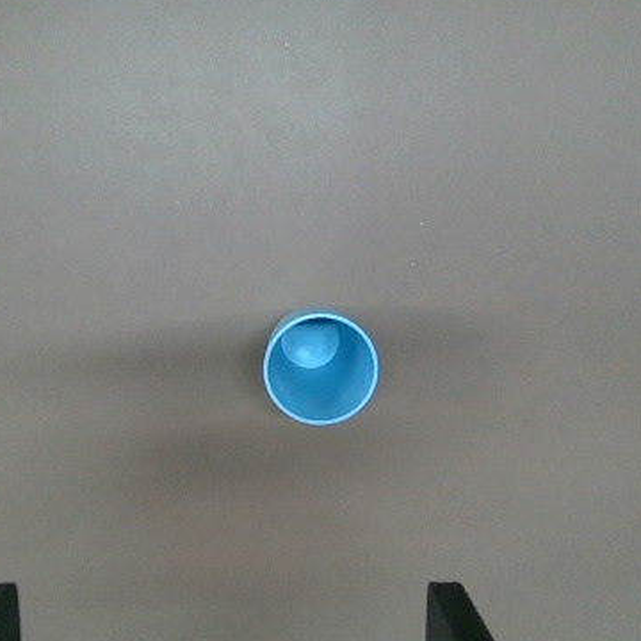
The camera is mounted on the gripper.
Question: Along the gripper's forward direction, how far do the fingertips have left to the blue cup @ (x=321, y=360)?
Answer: about 41.0 cm

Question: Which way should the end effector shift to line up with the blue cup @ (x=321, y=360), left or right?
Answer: right

